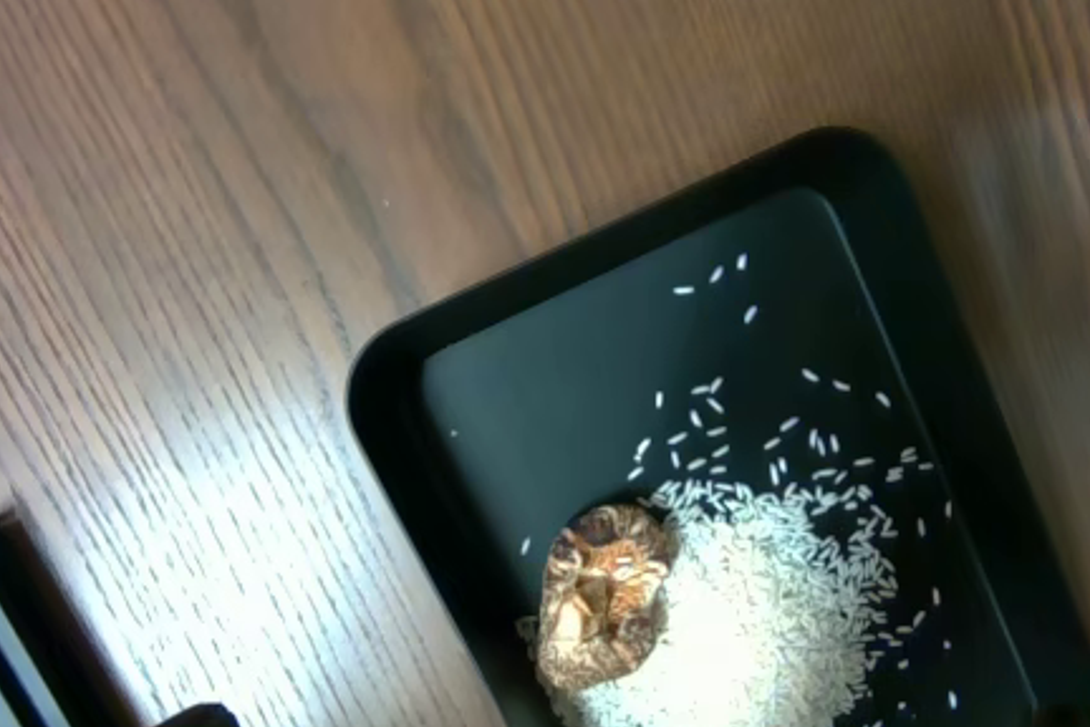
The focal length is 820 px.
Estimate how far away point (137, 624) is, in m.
0.283
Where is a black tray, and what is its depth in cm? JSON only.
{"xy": [508, 384], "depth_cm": 28.5}
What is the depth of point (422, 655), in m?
0.295
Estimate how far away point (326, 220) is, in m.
0.275
